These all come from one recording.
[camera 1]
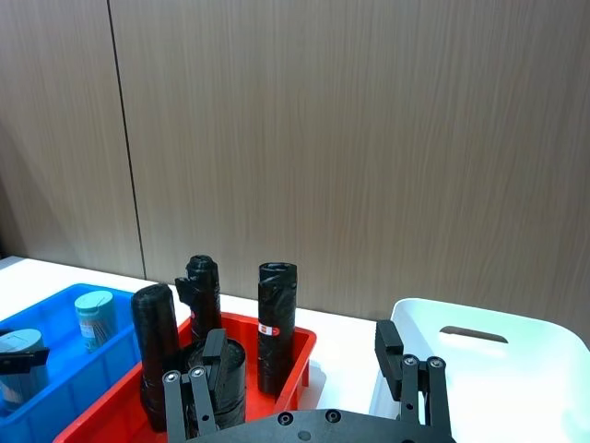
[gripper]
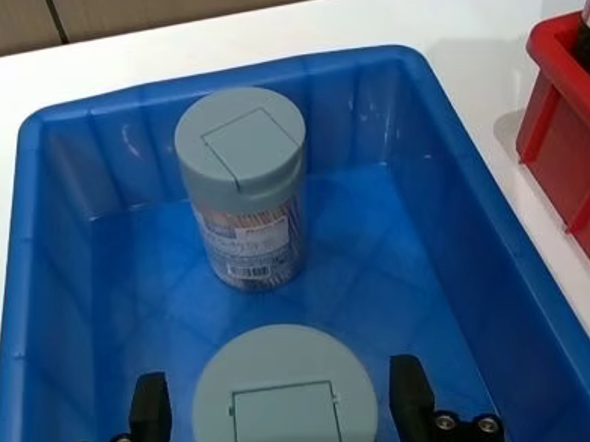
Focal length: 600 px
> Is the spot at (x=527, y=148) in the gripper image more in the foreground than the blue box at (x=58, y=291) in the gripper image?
no
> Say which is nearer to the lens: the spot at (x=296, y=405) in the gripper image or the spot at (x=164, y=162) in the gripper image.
spot at (x=296, y=405) in the gripper image
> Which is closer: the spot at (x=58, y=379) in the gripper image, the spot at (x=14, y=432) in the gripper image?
spot at (x=14, y=432) in the gripper image
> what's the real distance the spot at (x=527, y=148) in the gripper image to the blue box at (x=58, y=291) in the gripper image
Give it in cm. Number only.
23.0
